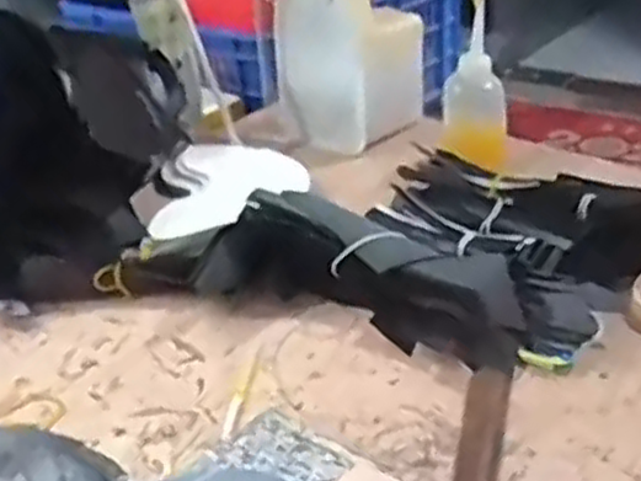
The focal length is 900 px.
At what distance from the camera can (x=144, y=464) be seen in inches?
22.48

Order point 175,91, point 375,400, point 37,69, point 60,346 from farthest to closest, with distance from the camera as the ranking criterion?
point 175,91, point 37,69, point 60,346, point 375,400

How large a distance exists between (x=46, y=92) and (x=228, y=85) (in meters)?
0.366

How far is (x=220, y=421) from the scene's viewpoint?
605 mm

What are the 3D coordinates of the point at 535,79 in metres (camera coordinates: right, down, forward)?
(0.672, -0.496, 2.850)

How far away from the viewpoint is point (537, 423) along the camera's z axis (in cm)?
57.2

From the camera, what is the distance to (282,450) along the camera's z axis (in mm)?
548

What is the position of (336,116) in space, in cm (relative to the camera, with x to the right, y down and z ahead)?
(1.8, -12.6, 95.0)

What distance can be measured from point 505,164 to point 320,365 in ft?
1.141

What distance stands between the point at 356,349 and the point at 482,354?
9.4 cm

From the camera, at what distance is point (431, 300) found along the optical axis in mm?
654

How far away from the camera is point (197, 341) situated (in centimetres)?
68.5

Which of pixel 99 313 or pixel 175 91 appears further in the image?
pixel 175 91

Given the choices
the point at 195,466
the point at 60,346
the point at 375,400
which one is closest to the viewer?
the point at 195,466

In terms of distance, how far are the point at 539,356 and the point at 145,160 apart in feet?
1.524

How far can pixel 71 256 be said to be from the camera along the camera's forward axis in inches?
30.00

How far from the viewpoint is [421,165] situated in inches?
32.59

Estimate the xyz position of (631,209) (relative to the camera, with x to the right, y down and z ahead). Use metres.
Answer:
(0.243, -0.023, 0.700)

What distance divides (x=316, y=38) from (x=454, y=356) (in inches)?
16.70

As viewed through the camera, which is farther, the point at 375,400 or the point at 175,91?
the point at 175,91

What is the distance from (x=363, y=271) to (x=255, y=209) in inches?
3.87

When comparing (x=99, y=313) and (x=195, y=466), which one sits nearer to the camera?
(x=195, y=466)

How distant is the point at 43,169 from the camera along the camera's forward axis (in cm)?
76.8
